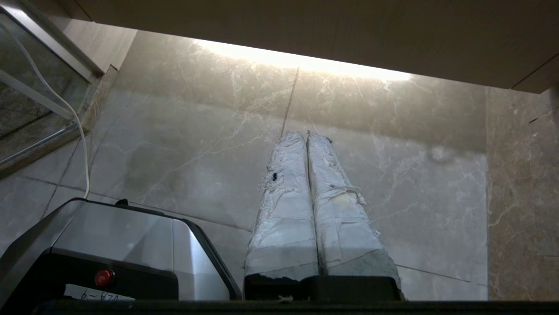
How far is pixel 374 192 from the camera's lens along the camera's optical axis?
2.430 ft

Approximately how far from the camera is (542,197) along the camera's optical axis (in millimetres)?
560

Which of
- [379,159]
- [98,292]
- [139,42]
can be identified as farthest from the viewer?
[139,42]

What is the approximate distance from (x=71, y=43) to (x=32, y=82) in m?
0.138

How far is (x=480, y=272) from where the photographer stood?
0.666 metres

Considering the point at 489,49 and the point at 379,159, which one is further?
the point at 379,159

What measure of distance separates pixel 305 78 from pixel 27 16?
700 mm

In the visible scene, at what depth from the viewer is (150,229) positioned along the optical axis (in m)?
0.499

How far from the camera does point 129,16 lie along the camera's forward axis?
65.7 centimetres

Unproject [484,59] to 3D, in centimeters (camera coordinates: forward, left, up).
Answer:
(54.8, -40.2, 19.7)

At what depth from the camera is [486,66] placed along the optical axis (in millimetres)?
561

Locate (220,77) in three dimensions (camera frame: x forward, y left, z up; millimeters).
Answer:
(884, 189, 259)

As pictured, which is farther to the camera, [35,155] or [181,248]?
[35,155]

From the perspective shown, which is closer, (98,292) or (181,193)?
(98,292)

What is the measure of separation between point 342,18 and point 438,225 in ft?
1.791

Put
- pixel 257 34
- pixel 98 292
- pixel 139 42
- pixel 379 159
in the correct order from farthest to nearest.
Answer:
pixel 139 42
pixel 379 159
pixel 257 34
pixel 98 292

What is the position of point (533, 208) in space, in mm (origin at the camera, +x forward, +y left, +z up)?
(577, -526, -102)

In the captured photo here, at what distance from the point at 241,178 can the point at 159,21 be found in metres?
0.430

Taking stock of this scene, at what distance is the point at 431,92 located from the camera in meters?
0.826

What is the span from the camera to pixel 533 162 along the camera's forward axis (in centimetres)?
59.9

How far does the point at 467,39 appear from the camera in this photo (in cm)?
51.4

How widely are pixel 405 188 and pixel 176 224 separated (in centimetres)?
57.0

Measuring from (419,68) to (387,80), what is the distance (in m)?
0.247
